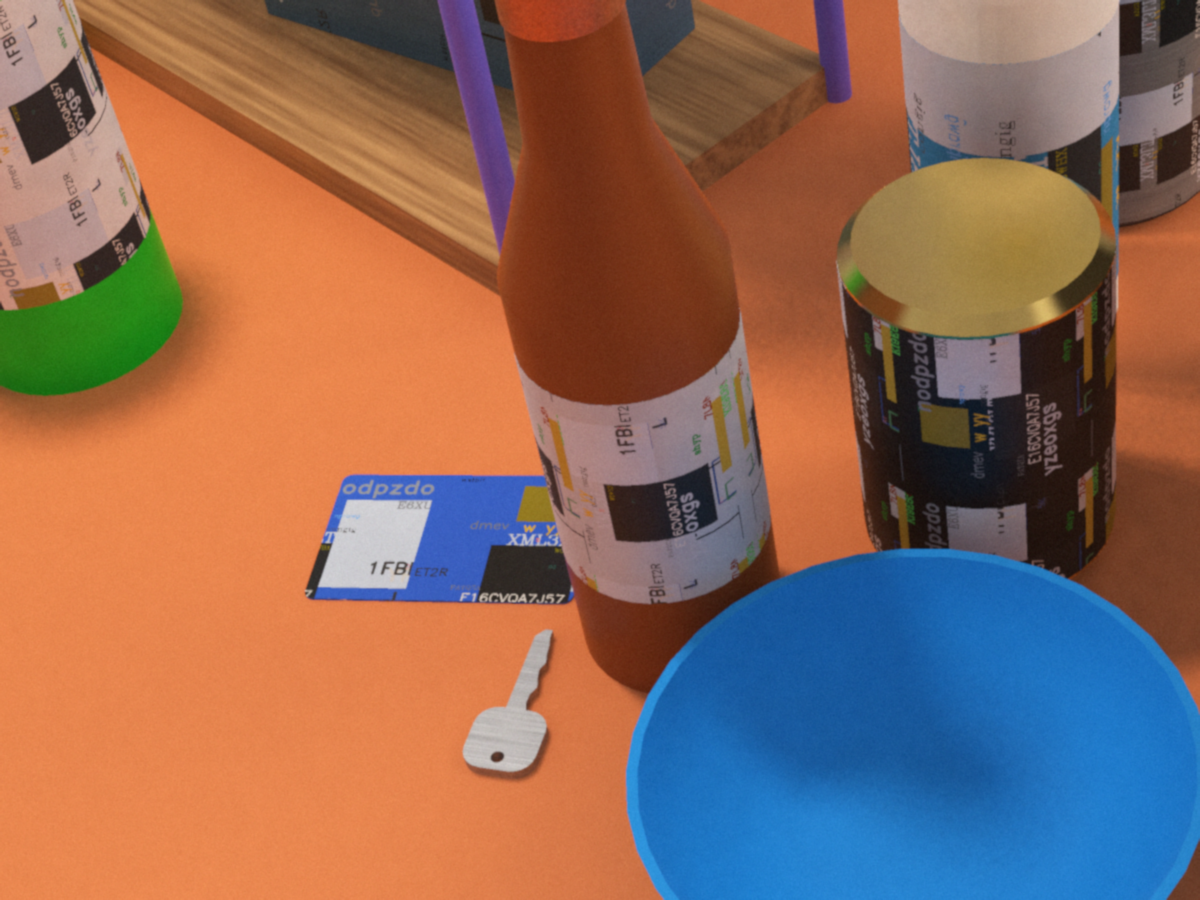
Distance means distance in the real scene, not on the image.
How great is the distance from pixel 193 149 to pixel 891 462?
374 mm

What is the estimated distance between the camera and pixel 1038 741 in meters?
0.60

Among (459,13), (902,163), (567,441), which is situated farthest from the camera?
(902,163)

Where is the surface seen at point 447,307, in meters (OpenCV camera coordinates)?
(-0.054, -0.050, 0.781)

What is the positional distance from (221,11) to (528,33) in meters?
0.45

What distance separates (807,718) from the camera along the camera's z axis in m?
0.61

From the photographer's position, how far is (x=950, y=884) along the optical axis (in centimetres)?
57.3

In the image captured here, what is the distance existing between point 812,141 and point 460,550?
226 millimetres

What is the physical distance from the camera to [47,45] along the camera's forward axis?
2.312 feet

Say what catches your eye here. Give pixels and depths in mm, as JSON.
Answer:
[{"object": "key", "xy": [512, 724], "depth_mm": 636}]

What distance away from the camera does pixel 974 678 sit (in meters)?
0.61

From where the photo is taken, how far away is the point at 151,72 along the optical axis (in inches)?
35.77

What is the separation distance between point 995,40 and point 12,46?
11.91 inches

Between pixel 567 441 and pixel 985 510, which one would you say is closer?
pixel 567 441

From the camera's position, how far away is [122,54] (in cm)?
92.2

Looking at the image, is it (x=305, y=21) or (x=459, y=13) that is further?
(x=305, y=21)

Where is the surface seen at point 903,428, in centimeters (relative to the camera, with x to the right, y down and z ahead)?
(8.3, -0.6, 60.4)

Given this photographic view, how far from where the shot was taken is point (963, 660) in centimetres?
61.1
